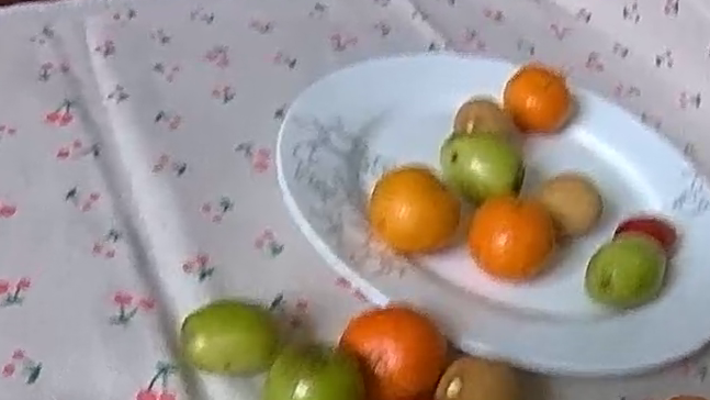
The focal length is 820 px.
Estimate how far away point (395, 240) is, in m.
0.296
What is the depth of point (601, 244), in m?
0.301
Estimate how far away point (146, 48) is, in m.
0.394
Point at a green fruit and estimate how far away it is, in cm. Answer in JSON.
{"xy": [229, 340], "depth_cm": 24.9}
